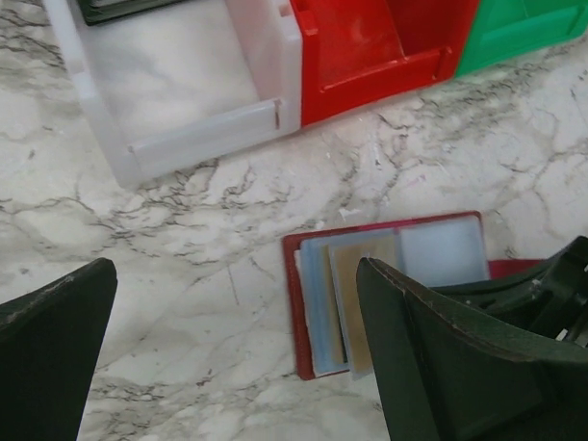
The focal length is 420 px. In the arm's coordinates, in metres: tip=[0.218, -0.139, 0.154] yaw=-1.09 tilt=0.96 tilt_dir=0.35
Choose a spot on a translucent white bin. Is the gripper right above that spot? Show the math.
Translucent white bin: at (184, 70)
Spot straight below the gripper: (207, 256)
Error right in the image: about -0.018 m
Error up in the image: about 0.126 m
Image right, in the arm's axes = (cos(yaw), sin(yaw)) = (cos(-1.09), sin(-1.09)) = (0.462, -0.887)
Image up, in the arm's axes = (-sin(yaw), cos(yaw)) = (0.887, 0.462)
Move = error right * image right + error up * image up = -0.018 * (0.462, -0.887) + 0.126 * (0.887, 0.462) = (0.103, 0.074) m
Target = tip + move = (0.218, -0.139) + (0.103, 0.074) = (0.321, -0.065) m
Length of the move = sqrt(0.103^2 + 0.074^2) = 0.127 m
Lined up (within 0.02 m)? 0.127 >= 0.02, so no
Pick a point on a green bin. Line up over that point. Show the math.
Green bin: at (549, 2)
Spot straight below the gripper: (207, 256)
Error right in the image: about 0.261 m
Error up in the image: about 0.195 m
Image right, in the arm's axes = (cos(yaw), sin(yaw)) = (cos(-1.09), sin(-1.09)) = (0.462, -0.887)
Image up, in the arm's axes = (-sin(yaw), cos(yaw)) = (0.887, 0.462)
Move = error right * image right + error up * image up = 0.261 * (0.462, -0.887) + 0.195 * (0.887, 0.462) = (0.294, -0.141) m
Target = tip + move = (0.218, -0.139) + (0.294, -0.141) = (0.512, -0.280) m
Length of the move = sqrt(0.294^2 + (-0.141)^2) = 0.326 m
Lined up before moving (within 0.02 m)? 0.326 >= 0.02, so no
